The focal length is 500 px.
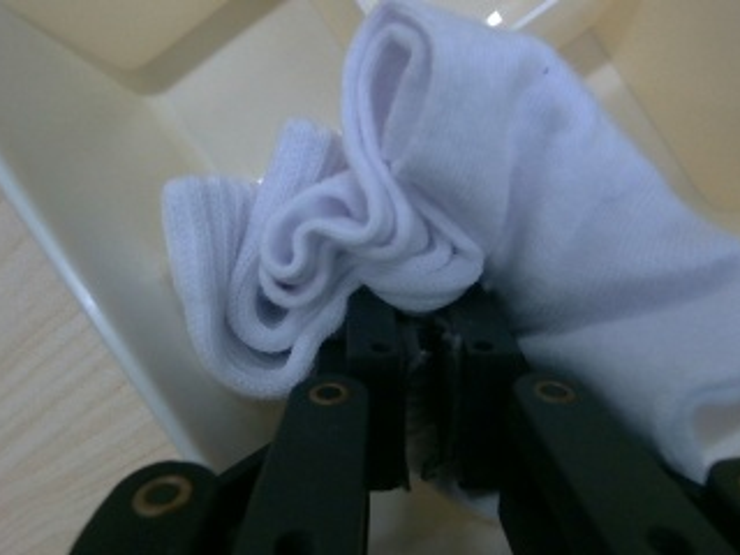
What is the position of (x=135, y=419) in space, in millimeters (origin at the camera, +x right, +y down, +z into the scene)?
(-71, 43, 151)

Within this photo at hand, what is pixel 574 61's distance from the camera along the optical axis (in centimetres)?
13.6

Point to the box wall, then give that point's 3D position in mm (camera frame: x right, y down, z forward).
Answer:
[31,209], at (-47, -9, 69)

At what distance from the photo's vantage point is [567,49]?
0.14 m

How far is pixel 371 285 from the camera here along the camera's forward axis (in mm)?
91

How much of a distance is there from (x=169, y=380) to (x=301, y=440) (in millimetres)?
28

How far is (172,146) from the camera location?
0.14 metres

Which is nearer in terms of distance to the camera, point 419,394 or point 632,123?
point 419,394

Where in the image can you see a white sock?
(528, 209)

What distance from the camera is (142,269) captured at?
3.46 inches

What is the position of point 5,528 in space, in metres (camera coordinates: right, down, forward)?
(-0.113, 0.078, 0.155)

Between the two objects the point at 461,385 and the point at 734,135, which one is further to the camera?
the point at 734,135

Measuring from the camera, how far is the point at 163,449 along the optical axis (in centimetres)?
15.0

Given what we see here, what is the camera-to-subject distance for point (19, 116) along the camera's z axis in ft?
0.26

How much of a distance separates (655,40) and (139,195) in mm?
120

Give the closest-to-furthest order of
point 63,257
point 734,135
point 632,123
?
point 63,257 < point 734,135 < point 632,123

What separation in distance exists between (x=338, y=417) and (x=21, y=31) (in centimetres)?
9.9

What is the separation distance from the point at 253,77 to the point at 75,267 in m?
0.09

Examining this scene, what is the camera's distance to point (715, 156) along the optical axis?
0.394ft
